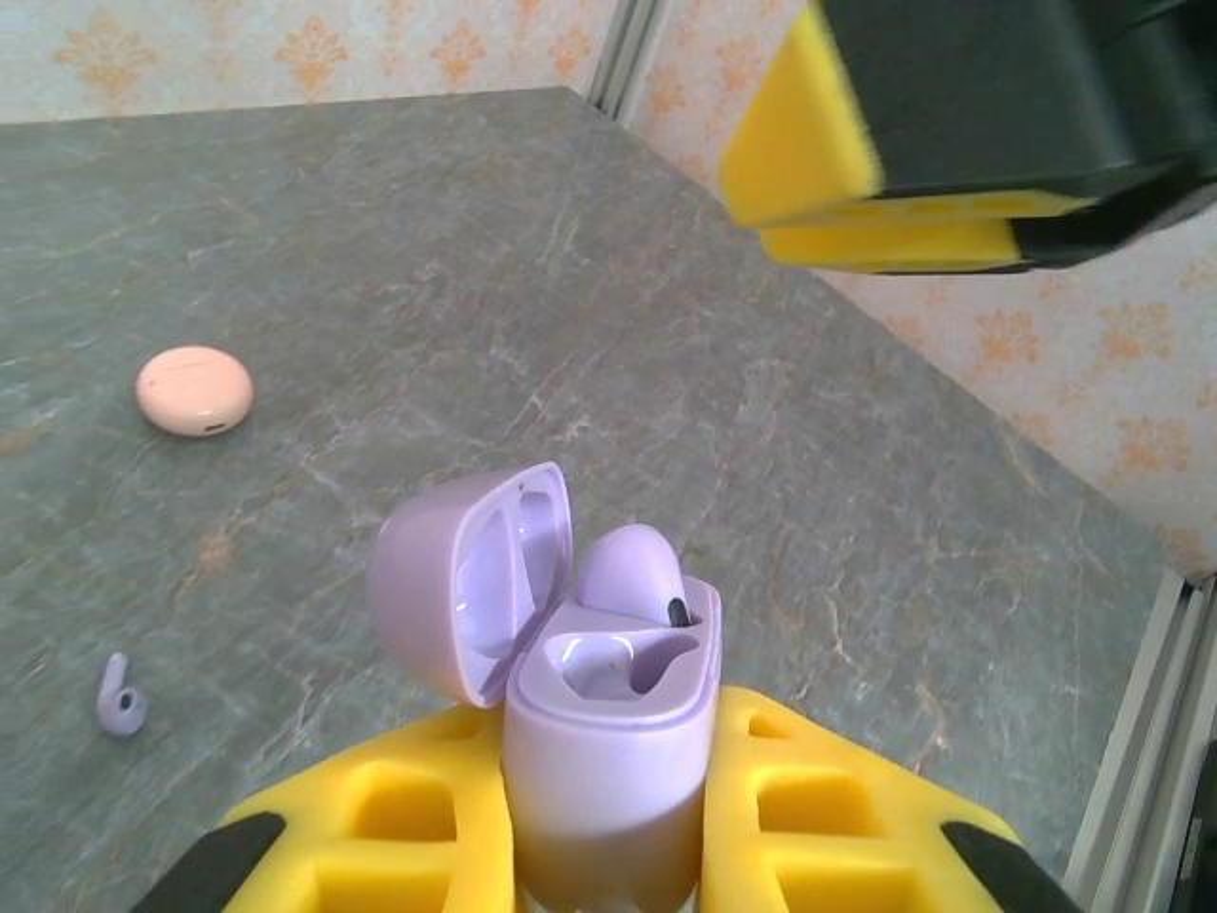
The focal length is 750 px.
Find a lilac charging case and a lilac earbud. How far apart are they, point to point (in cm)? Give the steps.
Lilac charging case: at (480, 603), depth: about 7.8 cm
Lilac earbud: at (120, 704), depth: about 26.1 cm
Gap across the image: about 17.2 cm
Depth gap = 26.1 - 7.8 = 18.3 cm
Total distance = sqrt(gap across the image^2 + depth gap^2) = sqrt(17.2^2 + 18.3^2) = 25.1 cm
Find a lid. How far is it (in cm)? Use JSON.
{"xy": [432, 565], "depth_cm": 6.9}
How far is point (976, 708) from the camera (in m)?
0.402
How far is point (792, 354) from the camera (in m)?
0.579
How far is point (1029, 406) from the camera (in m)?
0.656
